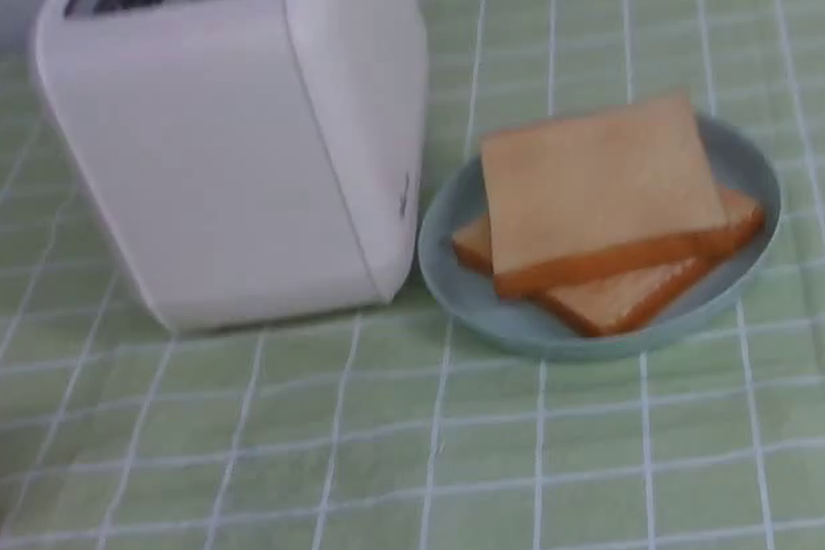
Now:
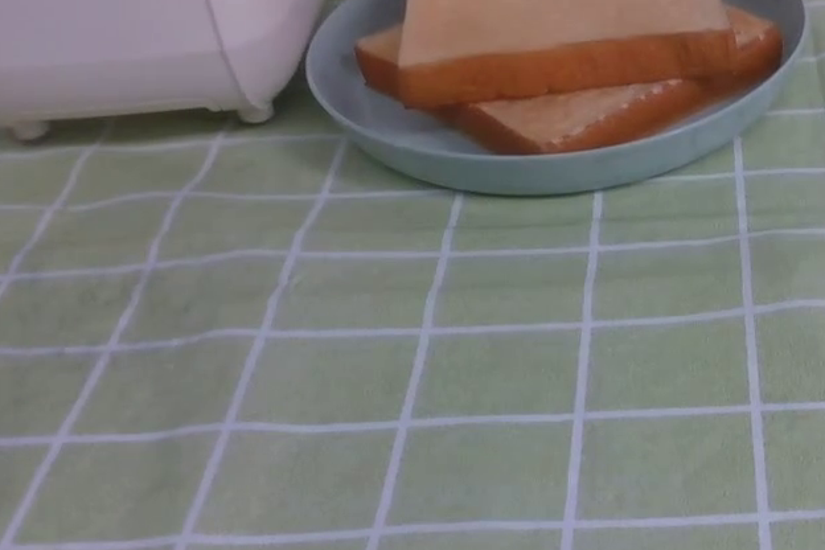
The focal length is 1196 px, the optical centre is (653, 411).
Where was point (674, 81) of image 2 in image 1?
[690, 260]
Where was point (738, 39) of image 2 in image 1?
[733, 224]
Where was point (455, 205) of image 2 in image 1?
[541, 371]
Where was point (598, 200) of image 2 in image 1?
[643, 359]
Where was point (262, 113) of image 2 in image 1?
[388, 299]
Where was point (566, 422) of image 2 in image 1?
[644, 546]
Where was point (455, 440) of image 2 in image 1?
out of view
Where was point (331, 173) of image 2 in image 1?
[447, 348]
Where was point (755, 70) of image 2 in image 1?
[747, 238]
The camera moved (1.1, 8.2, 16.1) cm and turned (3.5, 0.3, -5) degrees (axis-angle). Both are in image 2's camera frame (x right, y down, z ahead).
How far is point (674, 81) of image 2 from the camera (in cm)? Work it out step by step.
Same point in image 1: (690, 260)
Lens distortion: small
Without the rotation = (690, 260) rotated by (-3.5, -0.3, 5) degrees = (693, 337)
Disparity in y = 337 − 81 = 256 px
Pixels from centre = 337 − 411 = -74 px
Depth = (focal length × move down − pixels from centre × move ahead) / disparity = (1196 × 8.2 − (-74) × 16.1) / 256 = (9807.2 − (-1191.4)) / 256 = 10998.6 / 256 = 43.0 cm
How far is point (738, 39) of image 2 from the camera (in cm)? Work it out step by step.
Same point in image 1: (733, 224)
Lens distortion: small
Without the rotation = (733, 224) rotated by (-3.5, -0.3, 5) degrees = (739, 306)
Disparity in y = 306 − 39 = 267 px
Pixels from centre = 306 − 411 = -105 px
Depth = (focal length × move down − pixels from centre × move ahead) / disparity = (1196 × 8.2 − (-105) × 16.1) / 267 = (9807.2 − (-1690.5)) / 267 = 11497.7 / 267 = 43.1 cm
